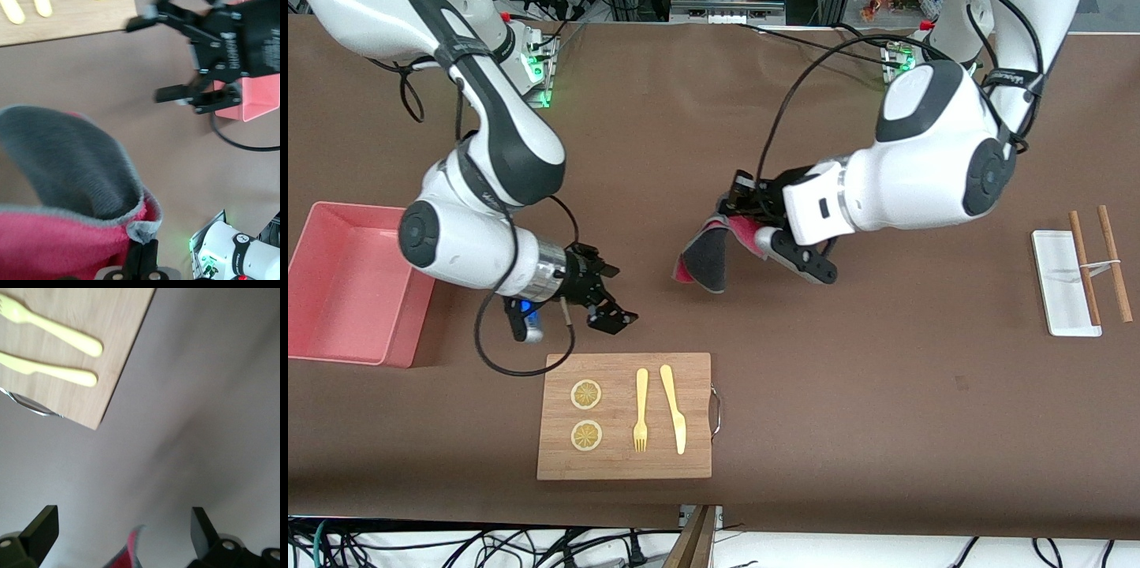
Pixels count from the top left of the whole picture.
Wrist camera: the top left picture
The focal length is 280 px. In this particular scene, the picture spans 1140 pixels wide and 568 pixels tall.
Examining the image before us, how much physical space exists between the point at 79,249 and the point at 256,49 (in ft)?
0.812

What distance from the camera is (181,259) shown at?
831 millimetres

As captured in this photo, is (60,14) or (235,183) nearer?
(60,14)

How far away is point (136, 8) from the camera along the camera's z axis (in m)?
0.592

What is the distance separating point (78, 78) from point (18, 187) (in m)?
0.219

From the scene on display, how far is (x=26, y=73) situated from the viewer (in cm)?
46.9

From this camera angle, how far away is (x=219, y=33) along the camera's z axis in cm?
28.6

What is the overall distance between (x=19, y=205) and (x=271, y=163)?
1058mm

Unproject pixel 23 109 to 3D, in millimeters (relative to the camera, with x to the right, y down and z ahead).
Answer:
(-116, -30, 288)

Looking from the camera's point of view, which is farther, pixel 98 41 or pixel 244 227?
pixel 244 227

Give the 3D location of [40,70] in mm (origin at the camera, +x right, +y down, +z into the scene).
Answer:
(-166, -116, 483)

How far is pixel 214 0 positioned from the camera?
0.905ft

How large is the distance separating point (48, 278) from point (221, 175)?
831 millimetres

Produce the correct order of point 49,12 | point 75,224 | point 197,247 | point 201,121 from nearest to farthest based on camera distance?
point 75,224 → point 49,12 → point 201,121 → point 197,247

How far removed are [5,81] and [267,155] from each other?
103.4 cm

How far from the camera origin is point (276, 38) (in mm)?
265

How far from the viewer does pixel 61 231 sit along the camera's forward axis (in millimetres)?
153

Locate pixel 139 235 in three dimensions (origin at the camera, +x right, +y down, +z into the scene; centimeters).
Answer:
(0.0, 5.3, 15.3)

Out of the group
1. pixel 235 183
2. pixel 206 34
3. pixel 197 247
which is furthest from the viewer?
pixel 235 183

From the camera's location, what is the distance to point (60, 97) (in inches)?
20.20

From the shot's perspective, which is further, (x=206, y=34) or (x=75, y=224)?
(x=206, y=34)

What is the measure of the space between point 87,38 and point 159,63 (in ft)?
0.643

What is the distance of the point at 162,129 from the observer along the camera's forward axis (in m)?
0.698
